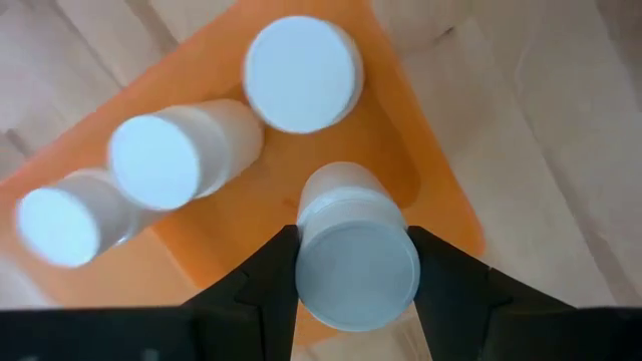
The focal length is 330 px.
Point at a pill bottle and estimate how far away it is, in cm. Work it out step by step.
Position in the image: (353, 250)
Edges: (300, 247), (414, 247)
Apparent size = 414 - 300 = 114 px
Physical size: about 3.2 cm
Distance = focal length * physical size / apparent size = 330 * 3.2 / 114 = 9.3 cm
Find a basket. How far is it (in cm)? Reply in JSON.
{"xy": [421, 171], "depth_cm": 18.1}
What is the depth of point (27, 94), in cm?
19.3
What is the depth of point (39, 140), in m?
0.202
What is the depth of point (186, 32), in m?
0.171
